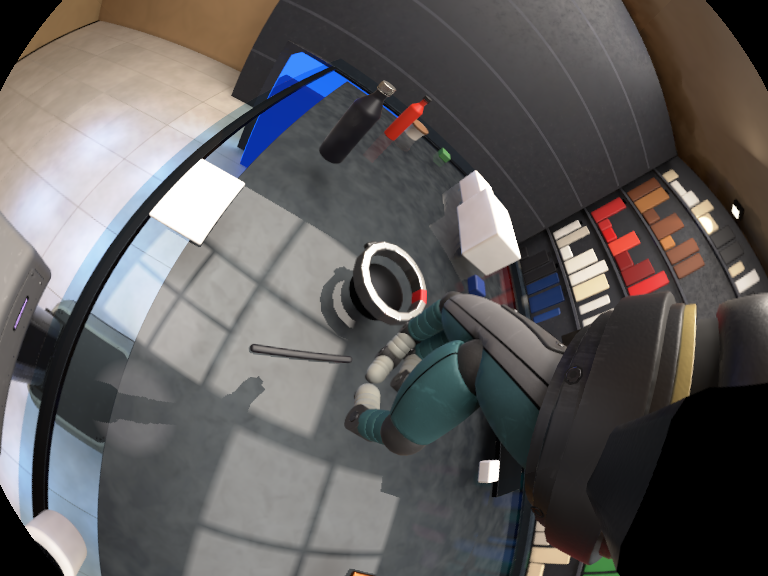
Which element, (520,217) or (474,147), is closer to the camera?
(474,147)

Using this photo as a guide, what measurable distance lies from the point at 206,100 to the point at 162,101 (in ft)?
1.177

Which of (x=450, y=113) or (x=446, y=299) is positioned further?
(x=450, y=113)

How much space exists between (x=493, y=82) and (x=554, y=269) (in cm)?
171.3

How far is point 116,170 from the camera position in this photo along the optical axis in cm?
75.4

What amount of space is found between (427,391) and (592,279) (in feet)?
7.939

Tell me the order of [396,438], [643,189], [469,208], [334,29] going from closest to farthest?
[396,438], [469,208], [334,29], [643,189]

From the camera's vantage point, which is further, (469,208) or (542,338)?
(469,208)

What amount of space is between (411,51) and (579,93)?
121.1cm

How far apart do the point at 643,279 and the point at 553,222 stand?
1045 mm

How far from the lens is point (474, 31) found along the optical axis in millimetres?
970

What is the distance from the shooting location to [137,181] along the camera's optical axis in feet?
2.770

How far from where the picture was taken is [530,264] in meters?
2.357

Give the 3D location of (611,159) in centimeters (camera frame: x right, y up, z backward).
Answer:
(190.6, 107.7, -139.2)

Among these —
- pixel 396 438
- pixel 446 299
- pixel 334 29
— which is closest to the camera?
pixel 396 438

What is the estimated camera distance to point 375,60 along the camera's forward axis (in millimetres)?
1244

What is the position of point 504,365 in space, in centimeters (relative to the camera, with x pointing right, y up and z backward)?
(3.1, -2.0, -6.0)

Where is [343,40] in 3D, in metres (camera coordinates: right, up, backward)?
(-0.262, 1.602, -1.127)

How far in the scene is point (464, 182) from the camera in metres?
0.912

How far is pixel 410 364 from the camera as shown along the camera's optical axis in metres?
0.137

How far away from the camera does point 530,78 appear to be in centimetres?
113.8

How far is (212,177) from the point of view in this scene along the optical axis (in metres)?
0.301

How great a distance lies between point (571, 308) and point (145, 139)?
10.980 feet
